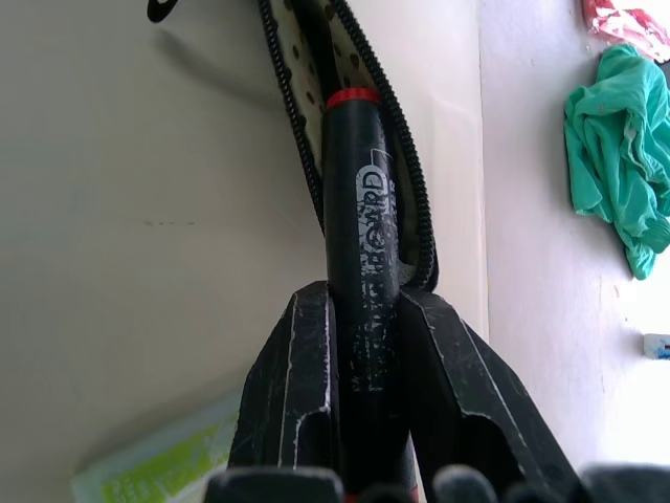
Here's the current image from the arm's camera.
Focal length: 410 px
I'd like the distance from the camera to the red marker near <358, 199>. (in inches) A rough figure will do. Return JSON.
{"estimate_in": 4}
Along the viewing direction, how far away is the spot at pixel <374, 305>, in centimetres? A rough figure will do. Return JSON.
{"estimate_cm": 9}
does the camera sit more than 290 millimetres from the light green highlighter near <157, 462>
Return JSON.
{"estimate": false}
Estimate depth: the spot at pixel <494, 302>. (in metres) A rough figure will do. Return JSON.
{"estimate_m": 0.25}
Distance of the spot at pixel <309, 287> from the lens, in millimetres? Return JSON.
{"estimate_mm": 95}
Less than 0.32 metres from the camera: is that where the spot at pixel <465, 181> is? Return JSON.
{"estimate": true}
